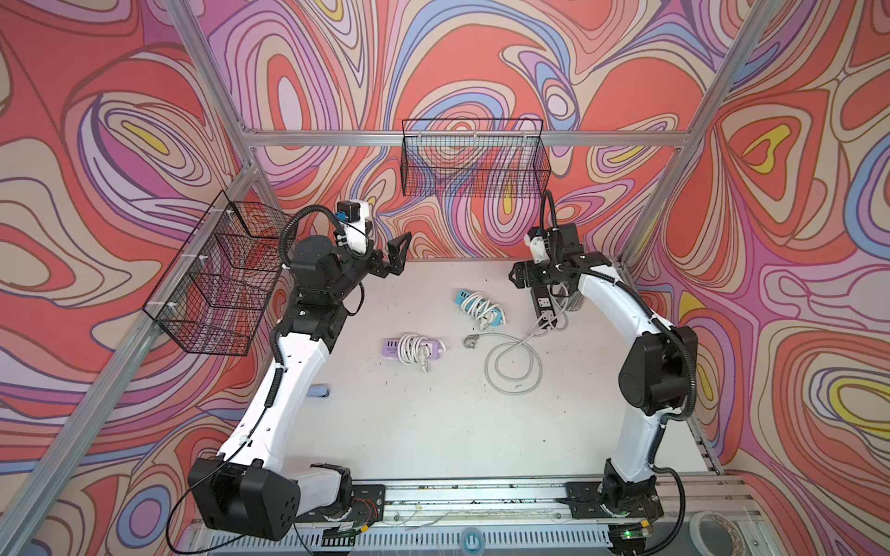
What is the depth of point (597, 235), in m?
1.20
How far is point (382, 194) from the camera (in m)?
1.06
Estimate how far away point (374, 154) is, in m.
0.97
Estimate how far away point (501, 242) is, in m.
1.21
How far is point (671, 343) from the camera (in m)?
0.55
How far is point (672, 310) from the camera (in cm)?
101.4
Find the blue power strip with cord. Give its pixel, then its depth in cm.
(488, 314), 99.6 cm
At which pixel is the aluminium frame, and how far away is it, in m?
(683, 138), 0.910 m
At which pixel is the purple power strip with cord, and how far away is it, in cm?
(410, 348), 92.5 cm
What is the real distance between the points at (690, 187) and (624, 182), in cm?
17.1
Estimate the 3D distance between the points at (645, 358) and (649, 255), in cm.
76.4
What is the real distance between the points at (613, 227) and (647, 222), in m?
0.10
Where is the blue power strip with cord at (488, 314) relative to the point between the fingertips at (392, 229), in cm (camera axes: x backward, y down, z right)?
-31.0, 19.2, 23.2
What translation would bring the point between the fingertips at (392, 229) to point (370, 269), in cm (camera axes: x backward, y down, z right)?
6.2, 8.5, -3.0
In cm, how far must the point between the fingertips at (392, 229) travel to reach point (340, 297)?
18.9
